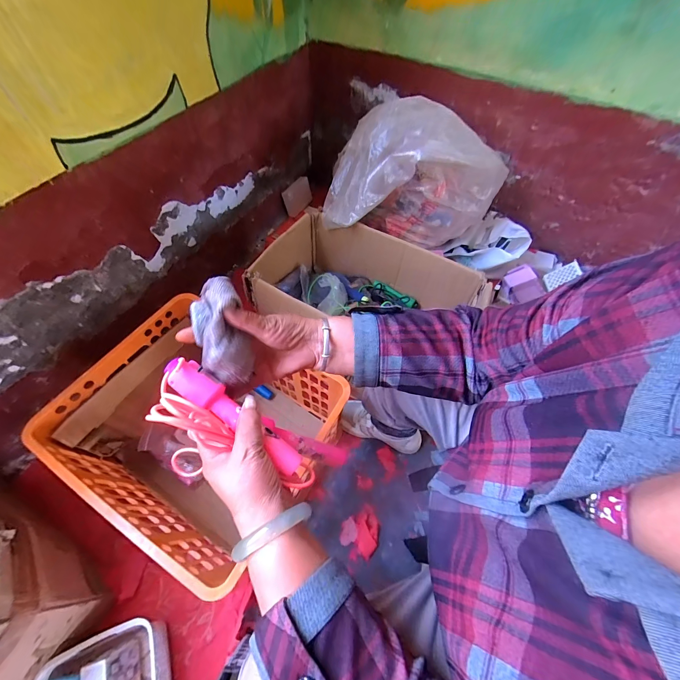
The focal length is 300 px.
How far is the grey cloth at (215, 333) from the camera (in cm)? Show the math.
Edge pixels: (209, 278), (236, 387)
True size ≈ 11.9 cm
Size in the image = √((236 − 209)² + (387 − 278)²) = 112 px
Distance from the camera = focal length × true size / size in the image = 300 × 11.9 / 112 = 31.9 cm
